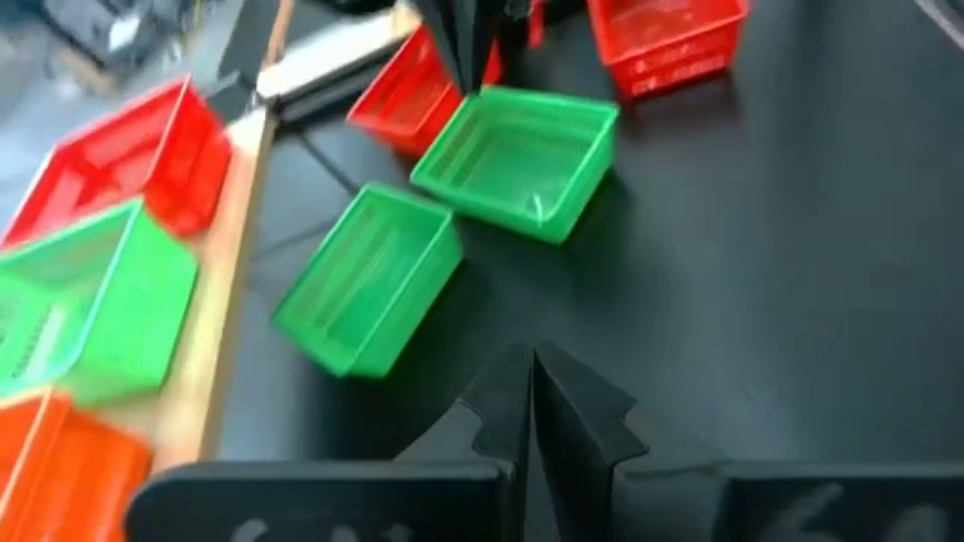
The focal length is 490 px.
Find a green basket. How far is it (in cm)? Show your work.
Location: (139, 271)
Endpoints: (98, 214), (98, 401)
Apparent size = 401 - 214 = 187 px
Physical size ≈ 12.0 cm
Depth = focal length × physical size / apparent size = 490 × 12.0 / 187 = 31.4 cm
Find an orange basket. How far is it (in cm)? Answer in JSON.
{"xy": [76, 465], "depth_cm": 24.2}
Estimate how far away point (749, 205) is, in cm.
41.0
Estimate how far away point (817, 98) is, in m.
0.434
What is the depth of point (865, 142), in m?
0.396
